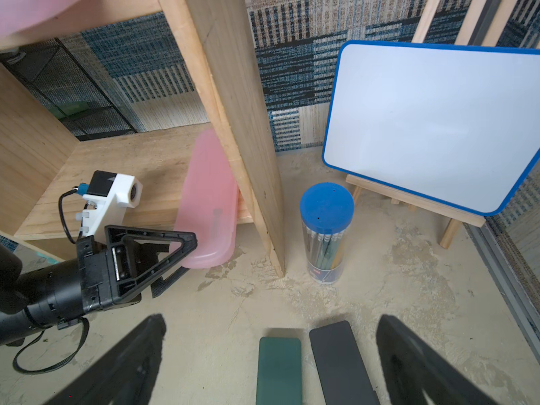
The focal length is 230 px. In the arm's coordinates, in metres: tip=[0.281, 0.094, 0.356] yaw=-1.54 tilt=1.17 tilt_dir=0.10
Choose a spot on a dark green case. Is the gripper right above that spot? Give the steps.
Dark green case: at (279, 388)
Where the gripper would land: (308, 385)
Error right in the picture ~ -0.043 m
Error up in the picture ~ -0.005 m
Picture right, in the arm's axes = (cos(yaw), sin(yaw)) = (cos(-1.54), sin(-1.54)) = (0.031, -1.000)
Picture up, in the arm's axes = (-sin(yaw), cos(yaw)) = (1.000, 0.031)
Move = error right * picture right + error up * picture up = -0.043 * (0.031, -1.000) + (-0.005) * (1.000, 0.031) = (-0.006, 0.043) m
Target = tip + move = (0.281, 0.094) + (-0.006, 0.043) = (0.275, 0.137) m
Distance to move = sqrt((-0.006)**2 + 0.043**2) = 0.043 m
Lined up (within 0.02 m)? 0.043 >= 0.02, so no
